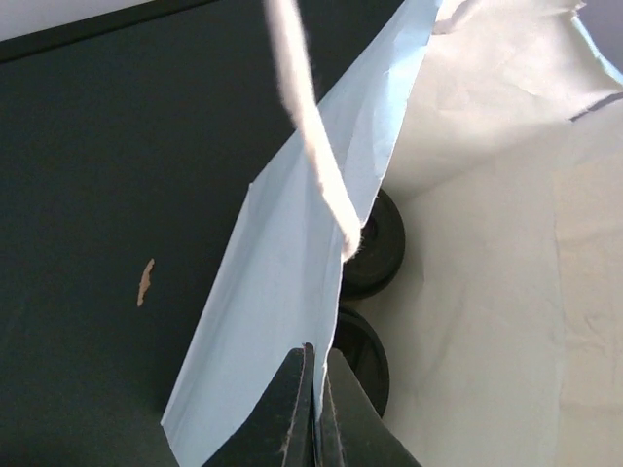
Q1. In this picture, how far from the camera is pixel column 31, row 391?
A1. 0.268 m.

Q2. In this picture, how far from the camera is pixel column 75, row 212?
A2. 0.316 m.

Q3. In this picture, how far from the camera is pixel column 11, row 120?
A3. 0.324 m.

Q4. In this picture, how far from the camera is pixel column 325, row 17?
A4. 0.488 m.

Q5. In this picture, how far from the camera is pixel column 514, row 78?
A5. 0.187 m.

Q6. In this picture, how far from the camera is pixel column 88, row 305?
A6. 0.297 m.

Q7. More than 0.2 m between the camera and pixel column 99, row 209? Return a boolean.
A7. True

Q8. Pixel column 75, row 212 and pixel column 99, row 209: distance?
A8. 0.018 m.

